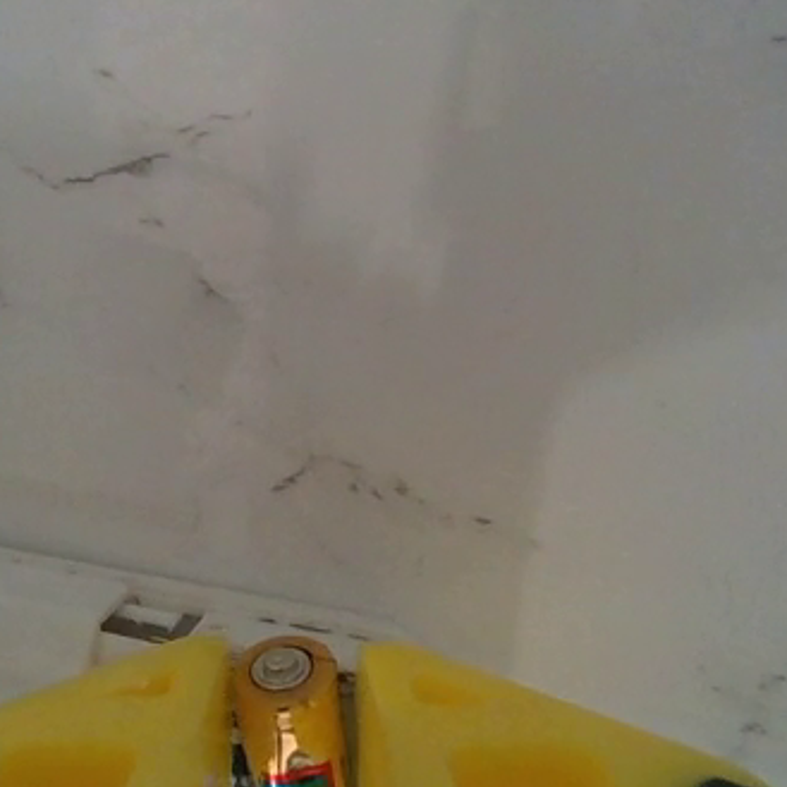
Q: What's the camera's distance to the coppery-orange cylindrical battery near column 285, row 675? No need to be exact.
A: about 9 centimetres
